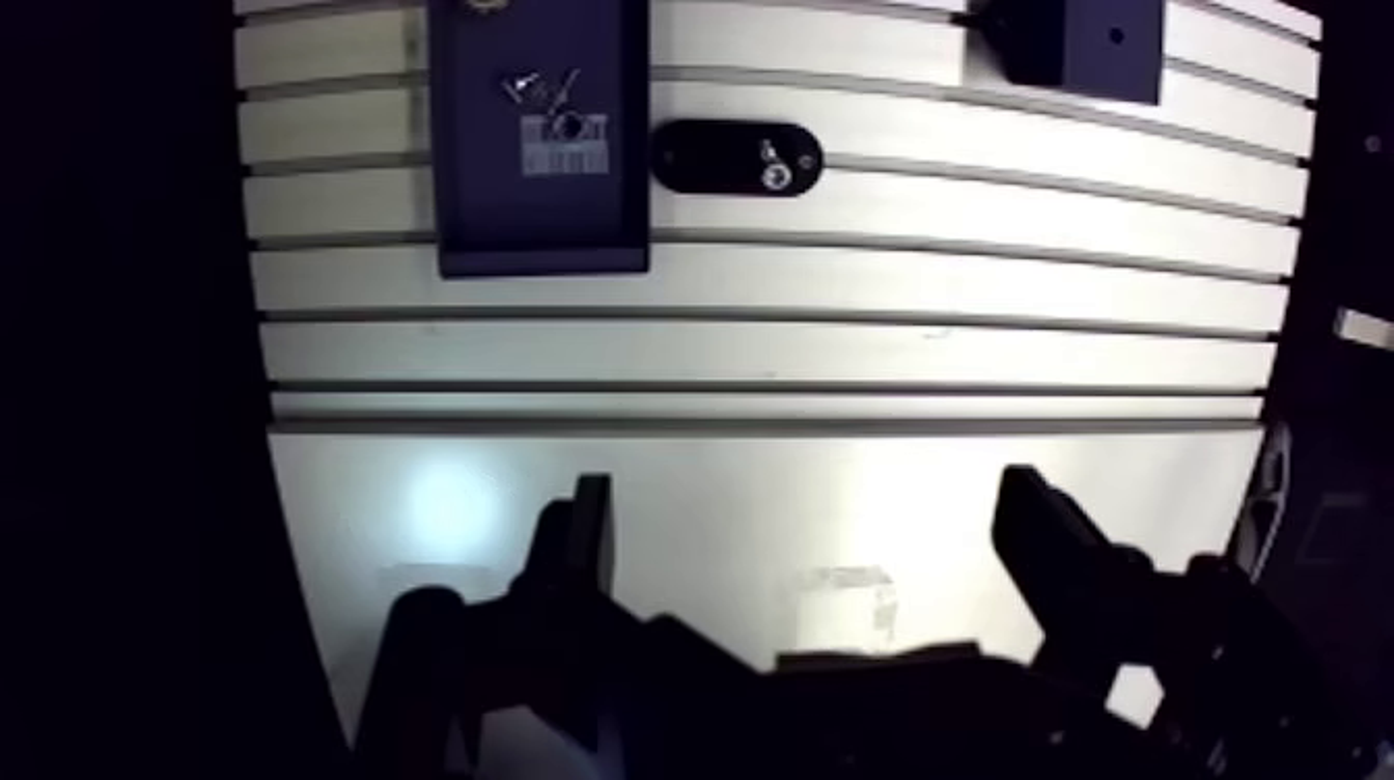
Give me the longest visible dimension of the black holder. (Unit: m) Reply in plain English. I'd guess 0.102 m.
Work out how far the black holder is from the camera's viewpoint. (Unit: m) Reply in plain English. Estimated at 0.455 m.
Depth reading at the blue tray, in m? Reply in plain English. The depth is 0.471 m.
